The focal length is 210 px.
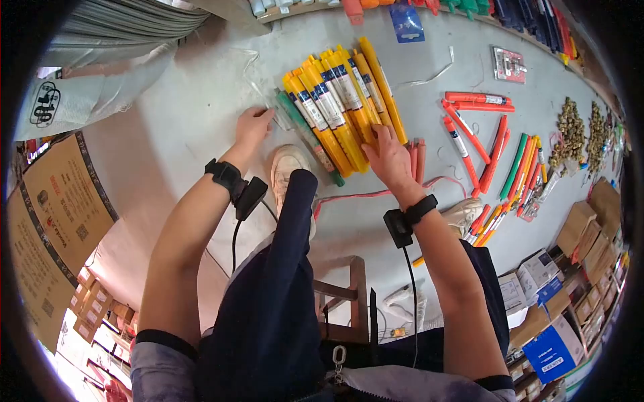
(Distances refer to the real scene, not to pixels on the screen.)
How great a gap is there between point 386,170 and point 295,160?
0.608 feet

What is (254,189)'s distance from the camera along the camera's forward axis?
30.5 cm

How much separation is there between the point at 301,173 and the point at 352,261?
39.0cm

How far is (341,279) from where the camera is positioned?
0.633 meters

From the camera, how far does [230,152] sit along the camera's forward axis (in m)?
0.283

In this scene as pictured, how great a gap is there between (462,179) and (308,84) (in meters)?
0.468

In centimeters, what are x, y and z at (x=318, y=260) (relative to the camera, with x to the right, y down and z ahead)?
(-2.0, 18.2, 63.9)

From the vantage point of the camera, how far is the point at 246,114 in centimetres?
32.7

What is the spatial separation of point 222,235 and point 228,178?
1.102ft

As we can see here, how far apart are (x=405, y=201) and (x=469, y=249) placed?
29.3 cm

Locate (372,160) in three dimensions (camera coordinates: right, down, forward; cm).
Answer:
(8.3, -7.3, 34.7)

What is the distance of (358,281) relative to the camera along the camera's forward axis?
560 mm

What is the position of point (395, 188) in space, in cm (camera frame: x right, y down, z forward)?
(11.4, -2.2, 32.2)

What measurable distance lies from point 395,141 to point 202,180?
1.000ft

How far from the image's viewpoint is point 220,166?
0.260 metres

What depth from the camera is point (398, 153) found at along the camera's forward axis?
0.321m

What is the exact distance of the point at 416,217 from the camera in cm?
30.5

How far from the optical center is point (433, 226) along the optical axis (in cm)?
27.8
